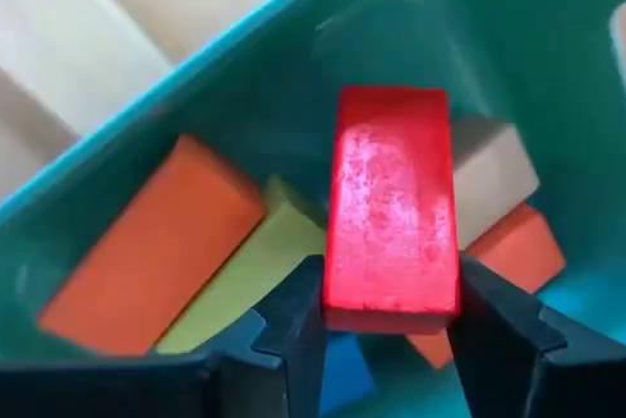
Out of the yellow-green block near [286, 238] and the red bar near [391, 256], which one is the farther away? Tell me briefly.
The yellow-green block is farther.
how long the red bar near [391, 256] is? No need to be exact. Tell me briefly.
Estimated 6 cm.
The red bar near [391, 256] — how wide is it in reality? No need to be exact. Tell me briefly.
I'd say 3 cm.
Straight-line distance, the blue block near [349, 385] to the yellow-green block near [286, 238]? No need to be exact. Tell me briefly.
7 cm or so.
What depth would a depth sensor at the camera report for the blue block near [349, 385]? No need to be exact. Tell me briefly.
Roughly 16 cm from the viewpoint.
